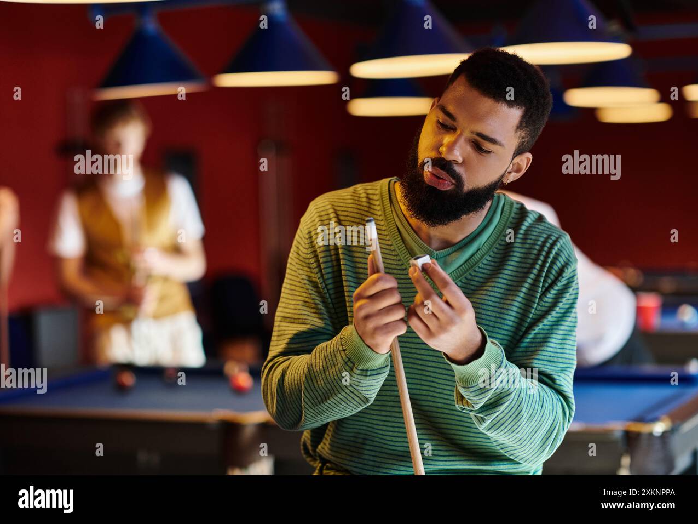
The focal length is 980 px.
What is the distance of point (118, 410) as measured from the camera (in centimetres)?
301

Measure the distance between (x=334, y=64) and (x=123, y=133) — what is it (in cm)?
448

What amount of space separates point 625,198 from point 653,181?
27cm

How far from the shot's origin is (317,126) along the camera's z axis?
8078 millimetres

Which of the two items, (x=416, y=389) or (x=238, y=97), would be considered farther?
(x=238, y=97)

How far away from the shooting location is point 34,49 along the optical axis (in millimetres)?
5542

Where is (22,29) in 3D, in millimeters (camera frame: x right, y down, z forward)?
(-1774, -1259, 5335)

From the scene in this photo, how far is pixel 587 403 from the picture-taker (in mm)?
3133

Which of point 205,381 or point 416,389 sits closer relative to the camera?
point 416,389

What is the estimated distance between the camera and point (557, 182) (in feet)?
27.6

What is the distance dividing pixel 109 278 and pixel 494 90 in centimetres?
305

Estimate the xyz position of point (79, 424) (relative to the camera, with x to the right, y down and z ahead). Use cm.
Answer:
(-81, 49, 294)

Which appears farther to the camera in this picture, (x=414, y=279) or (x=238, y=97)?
(x=238, y=97)

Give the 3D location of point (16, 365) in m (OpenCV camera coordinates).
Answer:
(-1.59, 0.50, 4.69)

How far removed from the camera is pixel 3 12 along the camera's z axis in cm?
531

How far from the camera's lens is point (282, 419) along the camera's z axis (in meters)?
1.58

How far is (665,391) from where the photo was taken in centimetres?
332

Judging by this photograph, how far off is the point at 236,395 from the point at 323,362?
188cm

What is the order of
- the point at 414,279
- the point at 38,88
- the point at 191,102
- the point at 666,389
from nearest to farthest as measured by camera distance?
the point at 414,279 → the point at 666,389 → the point at 38,88 → the point at 191,102

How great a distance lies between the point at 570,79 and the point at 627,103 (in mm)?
3999

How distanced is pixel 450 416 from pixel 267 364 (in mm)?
310

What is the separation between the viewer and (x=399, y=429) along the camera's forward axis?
1603 millimetres

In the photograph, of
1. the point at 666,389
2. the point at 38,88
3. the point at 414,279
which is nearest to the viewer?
the point at 414,279
